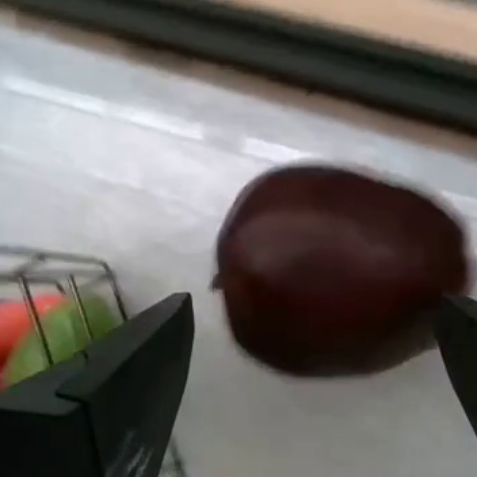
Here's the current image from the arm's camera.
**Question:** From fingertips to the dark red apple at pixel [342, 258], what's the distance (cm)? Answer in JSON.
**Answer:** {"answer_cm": 1.6}

